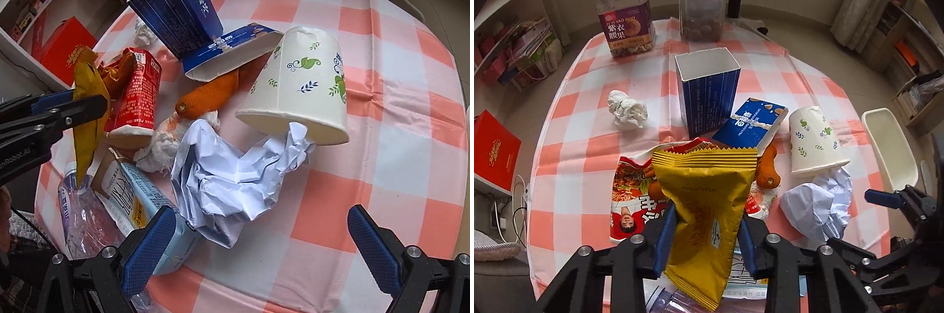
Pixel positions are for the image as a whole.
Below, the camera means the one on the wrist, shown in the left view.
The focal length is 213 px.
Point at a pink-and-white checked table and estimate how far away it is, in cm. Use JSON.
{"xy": [383, 38], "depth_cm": 19.2}
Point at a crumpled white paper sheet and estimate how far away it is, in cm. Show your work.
Location: (236, 179)
Endpoints: (185, 134), (278, 197)
Size in the image = sqrt((278 - 185)^2 + (197 - 134)^2) = 112 px
Actual size ≈ 6.4 cm
Depth = focal length * actual size / size in the image = 213 * 6.4 / 112 = 12.2 cm
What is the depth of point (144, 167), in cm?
17.0
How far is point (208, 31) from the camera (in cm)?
19.2
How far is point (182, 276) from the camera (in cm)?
15.1
